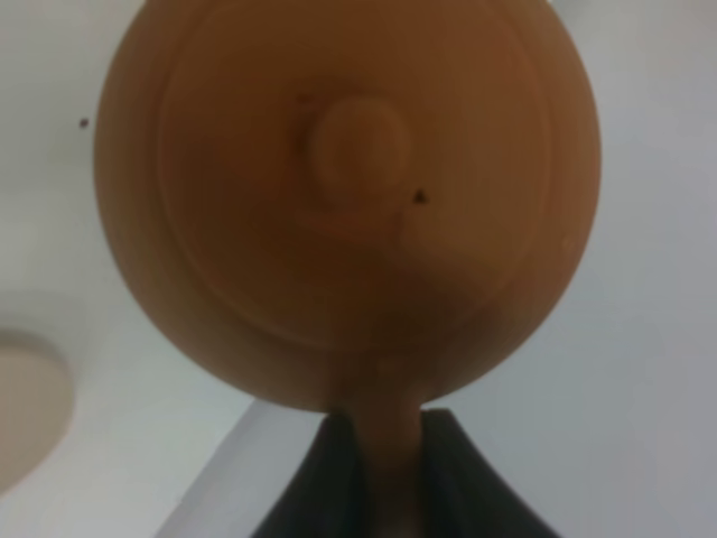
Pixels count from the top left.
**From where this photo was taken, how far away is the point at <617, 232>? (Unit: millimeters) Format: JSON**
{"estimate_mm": 381}

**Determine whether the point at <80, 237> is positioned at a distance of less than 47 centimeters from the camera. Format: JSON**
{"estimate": true}

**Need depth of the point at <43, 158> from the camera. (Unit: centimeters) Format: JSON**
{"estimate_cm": 21}

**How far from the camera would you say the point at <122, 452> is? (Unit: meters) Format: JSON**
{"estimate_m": 0.36}

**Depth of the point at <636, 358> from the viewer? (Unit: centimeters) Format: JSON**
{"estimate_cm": 39}

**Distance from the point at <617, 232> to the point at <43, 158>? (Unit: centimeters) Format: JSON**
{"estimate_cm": 30}

